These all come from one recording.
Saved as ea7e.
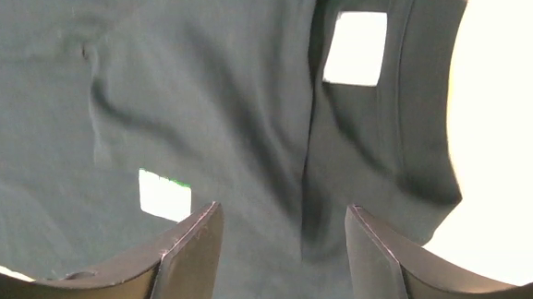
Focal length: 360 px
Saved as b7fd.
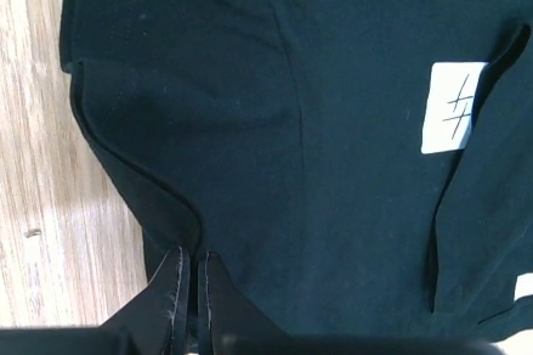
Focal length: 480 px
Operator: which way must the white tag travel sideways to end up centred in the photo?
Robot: left
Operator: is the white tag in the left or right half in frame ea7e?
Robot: right
